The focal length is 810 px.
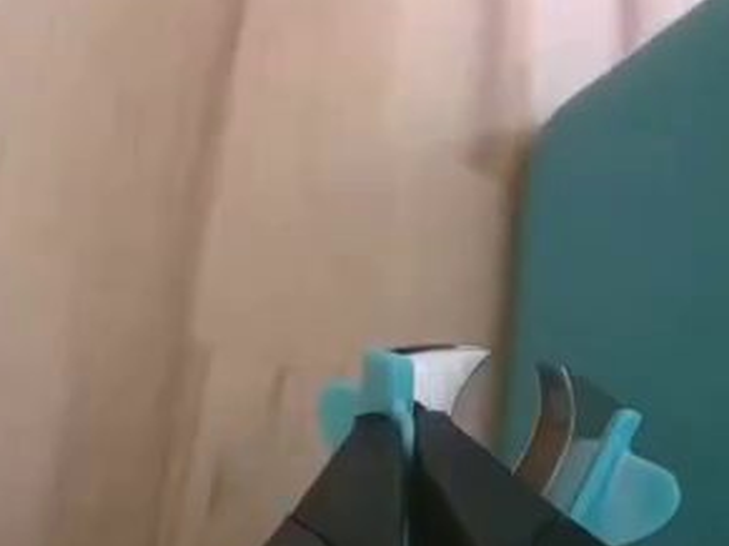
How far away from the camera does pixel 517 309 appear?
20.1cm

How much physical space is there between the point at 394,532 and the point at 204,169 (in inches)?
4.13

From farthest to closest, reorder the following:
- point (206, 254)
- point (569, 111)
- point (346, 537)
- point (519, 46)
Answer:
point (519, 46)
point (569, 111)
point (206, 254)
point (346, 537)

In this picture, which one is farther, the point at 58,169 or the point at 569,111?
the point at 569,111

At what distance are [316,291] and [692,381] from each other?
0.242 ft

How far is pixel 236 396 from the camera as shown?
0.151 metres

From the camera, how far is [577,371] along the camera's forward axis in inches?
6.71

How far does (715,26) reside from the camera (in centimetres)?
17.4

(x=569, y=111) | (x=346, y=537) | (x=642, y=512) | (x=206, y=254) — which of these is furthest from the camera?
(x=569, y=111)

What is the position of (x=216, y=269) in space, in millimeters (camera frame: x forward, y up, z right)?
(156, 1, -29)

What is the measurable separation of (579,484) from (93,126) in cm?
10.4

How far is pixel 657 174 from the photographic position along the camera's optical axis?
0.565 ft

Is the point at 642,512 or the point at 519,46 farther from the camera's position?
the point at 519,46

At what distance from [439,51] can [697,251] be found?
9.2 centimetres

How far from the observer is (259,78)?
0.572ft

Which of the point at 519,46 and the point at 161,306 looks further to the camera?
the point at 519,46

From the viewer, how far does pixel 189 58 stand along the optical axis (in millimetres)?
164

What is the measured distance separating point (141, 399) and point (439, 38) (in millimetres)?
127

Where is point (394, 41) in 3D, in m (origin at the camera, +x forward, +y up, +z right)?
(0.204, 0.057, 0.007)

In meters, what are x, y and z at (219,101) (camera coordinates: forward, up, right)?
(0.166, 0.035, -0.030)

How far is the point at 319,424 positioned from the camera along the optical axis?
161 millimetres

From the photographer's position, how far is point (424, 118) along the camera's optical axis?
20.4 centimetres

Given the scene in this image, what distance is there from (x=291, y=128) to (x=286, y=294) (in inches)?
1.47
